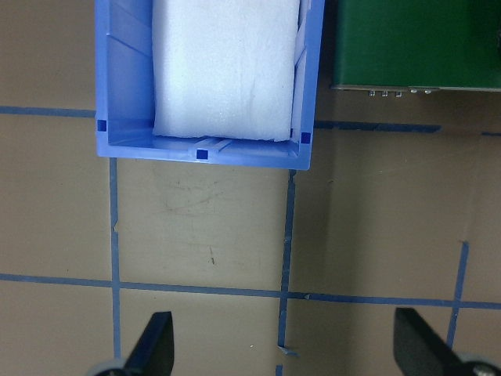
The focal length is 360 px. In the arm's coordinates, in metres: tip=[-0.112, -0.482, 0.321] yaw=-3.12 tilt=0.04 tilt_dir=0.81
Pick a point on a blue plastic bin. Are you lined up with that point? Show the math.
Blue plastic bin: at (124, 63)
Going straight down, the gripper lands at: (271, 197)
Offset right in the picture ≈ -0.145 m
Offset up in the picture ≈ 0.154 m
Picture right, in the arm's axes = (cos(yaw), sin(yaw)) = (cos(-3.12), sin(-3.12)) = (-1.000, -0.022)
Picture up, in the arm's axes = (-sin(yaw), cos(yaw)) = (0.022, -1.000)
Move = offset right * picture right + offset up * picture up = -0.145 * (-1.000, -0.022) + 0.154 * (0.022, -1.000) = (0.148, -0.151) m
Goal = tip + move = (-0.112, -0.482) + (0.148, -0.151) = (0.036, -0.633) m
Length of the move = sqrt(0.148^2 + (-0.151)^2) = 0.211 m
Lined up (within 0.02 m)? 0.211 >= 0.02, so no
